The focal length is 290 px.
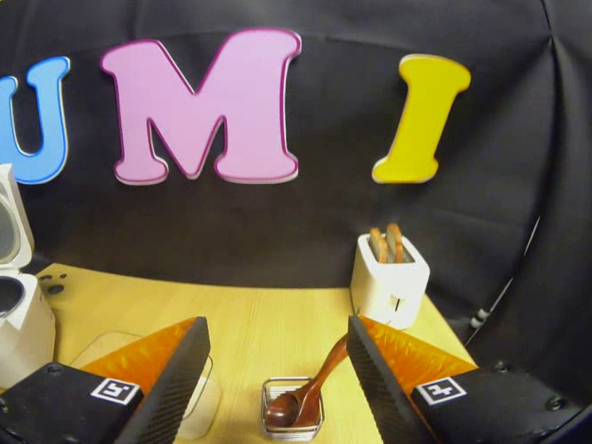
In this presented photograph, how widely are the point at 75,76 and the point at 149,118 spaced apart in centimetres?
19.9

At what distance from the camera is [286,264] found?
0.660 meters

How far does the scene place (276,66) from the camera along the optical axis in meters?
0.404

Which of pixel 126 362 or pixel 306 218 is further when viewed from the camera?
pixel 306 218

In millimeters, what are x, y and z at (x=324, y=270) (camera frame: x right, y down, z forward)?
(70, 133, 681)

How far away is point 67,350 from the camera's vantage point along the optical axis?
1.243 ft

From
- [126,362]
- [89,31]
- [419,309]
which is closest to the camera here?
[126,362]

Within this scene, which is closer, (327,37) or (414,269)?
(327,37)

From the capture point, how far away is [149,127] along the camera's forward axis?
0.427m

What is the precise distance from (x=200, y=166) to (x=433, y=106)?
472mm

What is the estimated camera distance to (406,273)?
493 millimetres

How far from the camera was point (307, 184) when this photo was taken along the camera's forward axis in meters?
0.544

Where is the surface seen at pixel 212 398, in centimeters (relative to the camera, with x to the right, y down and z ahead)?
(-11.8, 31.1, 34.4)

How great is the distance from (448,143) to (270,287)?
0.566 meters

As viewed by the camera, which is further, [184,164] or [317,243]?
[317,243]

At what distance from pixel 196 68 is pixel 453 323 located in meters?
0.938

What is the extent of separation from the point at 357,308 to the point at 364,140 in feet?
1.243

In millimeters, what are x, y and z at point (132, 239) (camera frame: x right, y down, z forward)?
(-377, 52, 581)

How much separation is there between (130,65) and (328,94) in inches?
14.06

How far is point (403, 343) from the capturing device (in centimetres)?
11.5

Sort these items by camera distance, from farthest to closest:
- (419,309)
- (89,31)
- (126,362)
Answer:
1. (419,309)
2. (89,31)
3. (126,362)

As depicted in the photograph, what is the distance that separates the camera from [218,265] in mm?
648

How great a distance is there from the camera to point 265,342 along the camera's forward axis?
0.513 m
